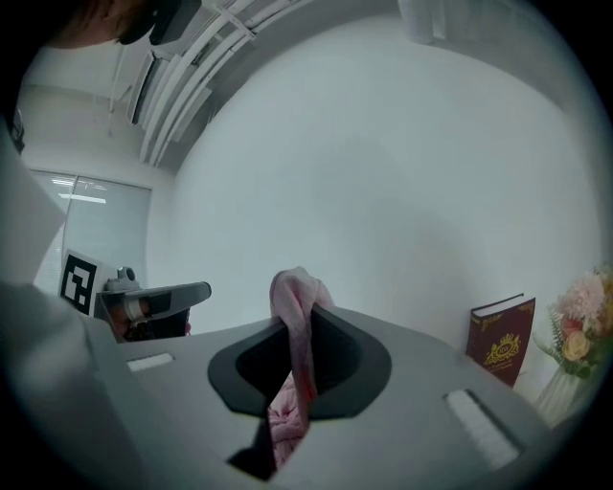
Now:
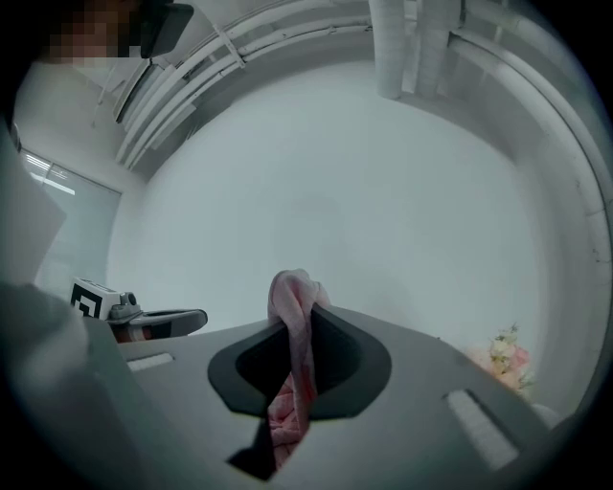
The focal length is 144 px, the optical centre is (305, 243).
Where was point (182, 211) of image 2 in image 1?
[216, 186]
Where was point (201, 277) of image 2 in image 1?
[246, 246]
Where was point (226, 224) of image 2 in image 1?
[270, 183]
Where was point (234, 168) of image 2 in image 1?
[269, 128]
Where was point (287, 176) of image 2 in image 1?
[336, 119]
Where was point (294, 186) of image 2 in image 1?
[347, 126]
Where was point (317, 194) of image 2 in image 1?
[378, 131]
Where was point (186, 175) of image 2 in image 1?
[215, 152]
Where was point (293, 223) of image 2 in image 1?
[355, 164]
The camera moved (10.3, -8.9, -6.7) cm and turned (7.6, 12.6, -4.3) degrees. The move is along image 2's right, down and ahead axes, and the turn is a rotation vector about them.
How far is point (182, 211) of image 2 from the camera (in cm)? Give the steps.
Match in image 1: (216, 186)
Lens distortion: too large to triangulate
Depth ~ 70.6 cm
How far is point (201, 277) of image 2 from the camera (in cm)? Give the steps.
Match in image 1: (246, 246)
Lens distortion: too large to triangulate
Depth ~ 55.1 cm
